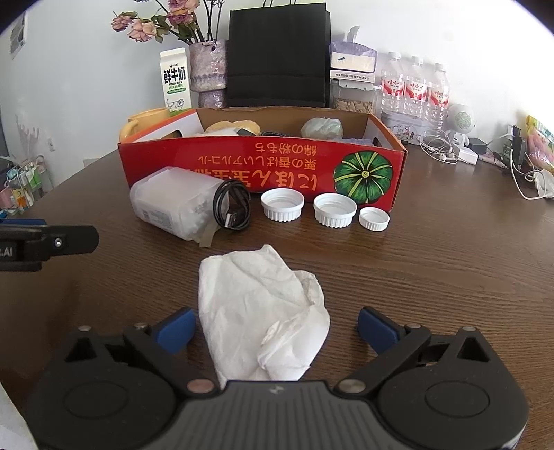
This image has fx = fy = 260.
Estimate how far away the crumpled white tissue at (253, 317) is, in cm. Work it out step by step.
True size ~ 7.5 cm
Endpoints: (202, 328), (324, 303)
Size in pixels = sqrt((324 - 202)**2 + (328 - 303)**2) = 125 px
Depth = focal length * true size / size in pixels = 260 * 7.5 / 125 = 15.6 cm
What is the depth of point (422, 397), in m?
0.046
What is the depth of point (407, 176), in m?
0.338
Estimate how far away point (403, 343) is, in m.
0.075
